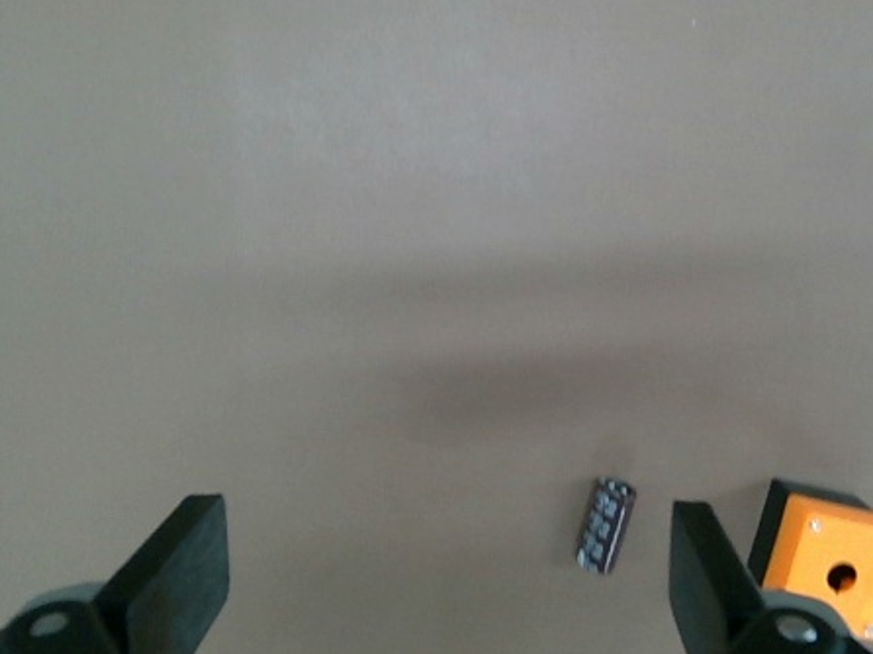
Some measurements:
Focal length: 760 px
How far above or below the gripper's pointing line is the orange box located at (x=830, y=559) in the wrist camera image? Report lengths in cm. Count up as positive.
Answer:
-19.4
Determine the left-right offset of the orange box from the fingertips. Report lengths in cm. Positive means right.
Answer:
23.5
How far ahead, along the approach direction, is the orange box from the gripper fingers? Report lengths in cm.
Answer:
32.6
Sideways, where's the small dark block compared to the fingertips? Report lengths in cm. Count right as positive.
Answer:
8.7
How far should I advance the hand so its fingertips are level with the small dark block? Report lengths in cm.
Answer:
35.7
